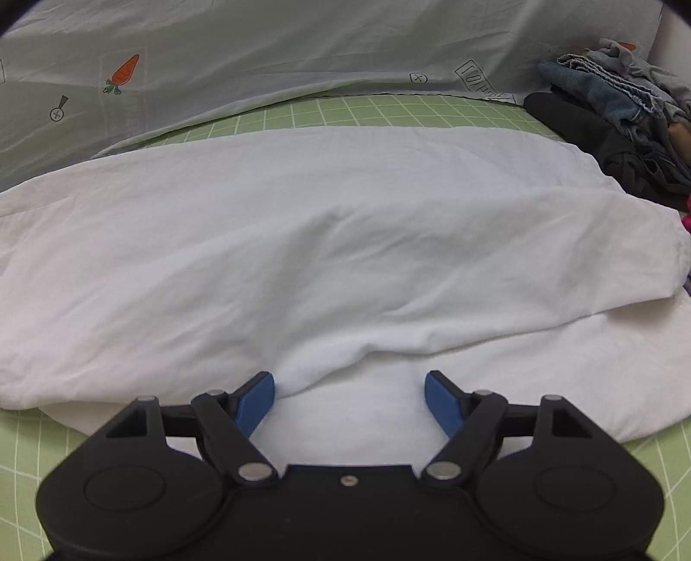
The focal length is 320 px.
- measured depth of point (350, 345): 7 inches
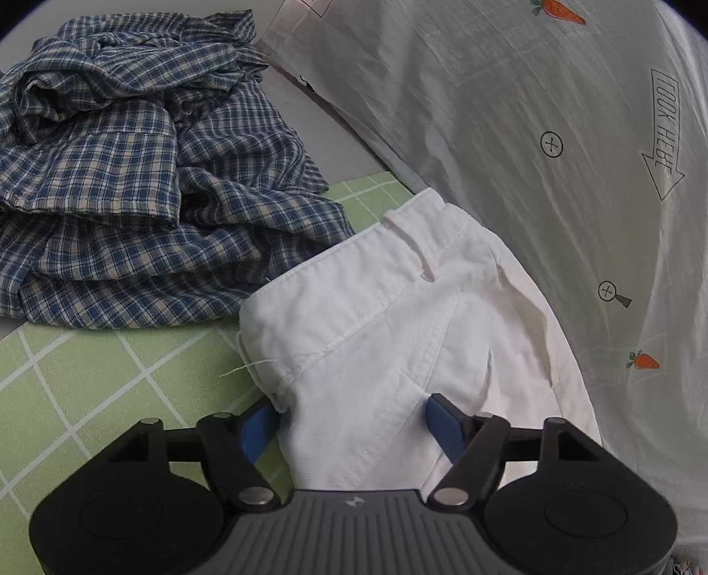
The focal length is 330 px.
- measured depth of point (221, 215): 6 inches
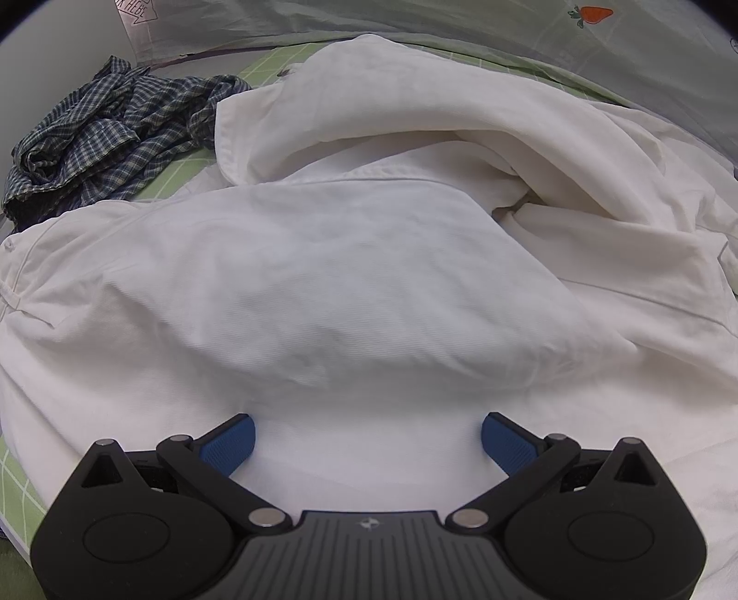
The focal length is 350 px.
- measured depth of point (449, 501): 5 inches
